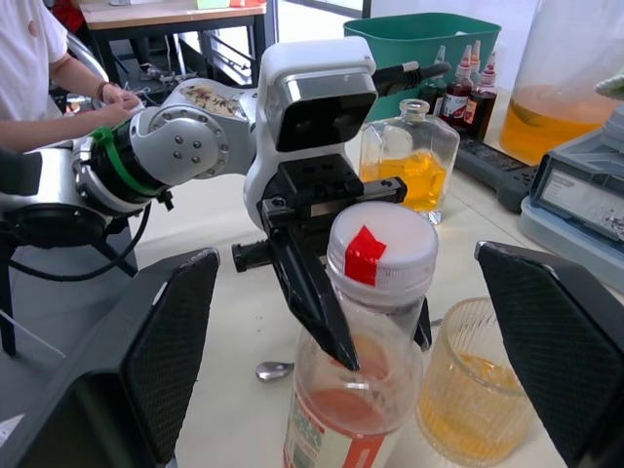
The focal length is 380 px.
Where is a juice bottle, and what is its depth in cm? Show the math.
Pixel: (410, 146)
Opposite edges: (362, 147), (452, 167)
Apparent size = sqrt((452 - 362)^2 + (167 - 147)^2) = 92 px
Physical size: about 9.9 cm
Depth = focal length * physical size / apparent size = 380 * 9.9 / 92 = 40.9 cm
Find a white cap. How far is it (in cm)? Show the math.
Pixel: (400, 253)
Opposite edges: (328, 243), (434, 264)
Apparent size = sqrt((434 - 328)^2 + (264 - 243)^2) = 108 px
Physical size: about 3.4 cm
Depth = focal length * physical size / apparent size = 380 * 3.4 / 108 = 12.0 cm
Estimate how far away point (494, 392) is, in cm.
19.2
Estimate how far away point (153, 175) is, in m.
0.273
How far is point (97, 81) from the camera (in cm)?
100.2
